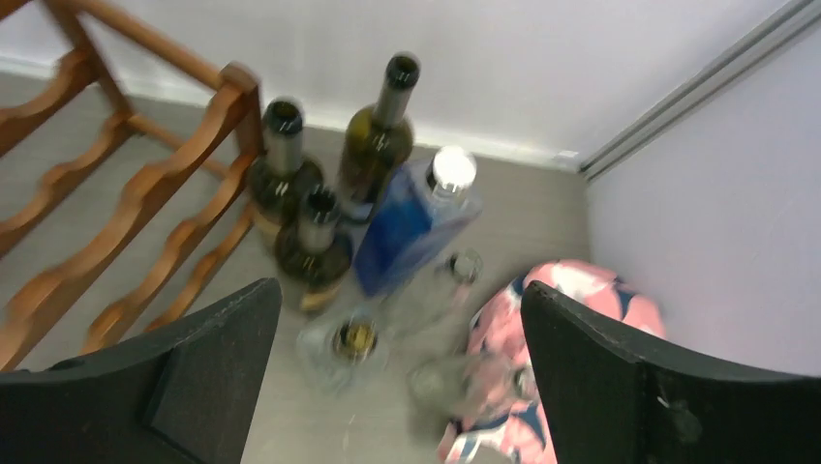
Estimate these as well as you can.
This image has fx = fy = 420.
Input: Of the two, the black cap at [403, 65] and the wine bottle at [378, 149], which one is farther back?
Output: wine bottle
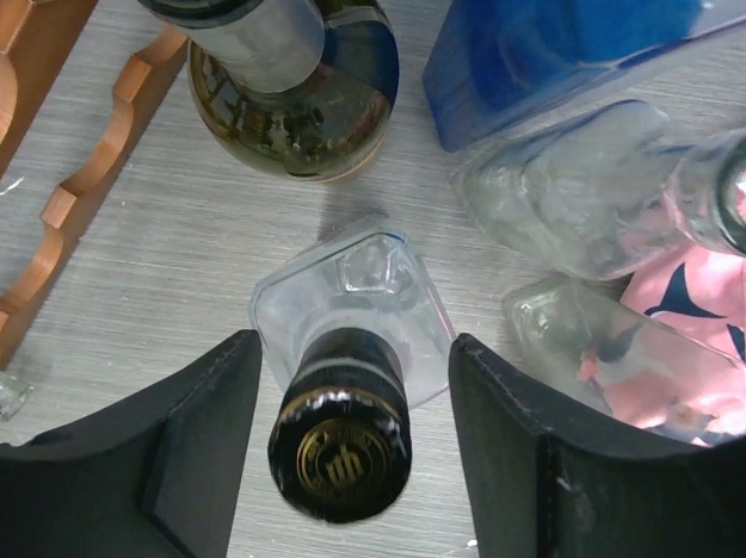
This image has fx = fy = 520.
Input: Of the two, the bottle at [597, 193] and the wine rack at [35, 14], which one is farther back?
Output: wine rack
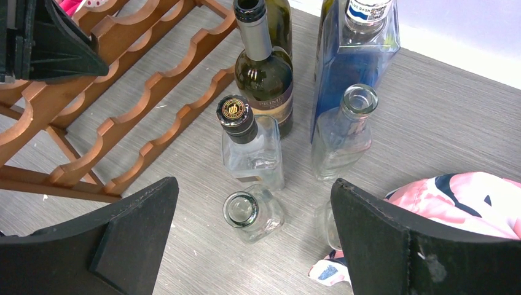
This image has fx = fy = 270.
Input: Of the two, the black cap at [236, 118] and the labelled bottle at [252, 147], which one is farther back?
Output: labelled bottle
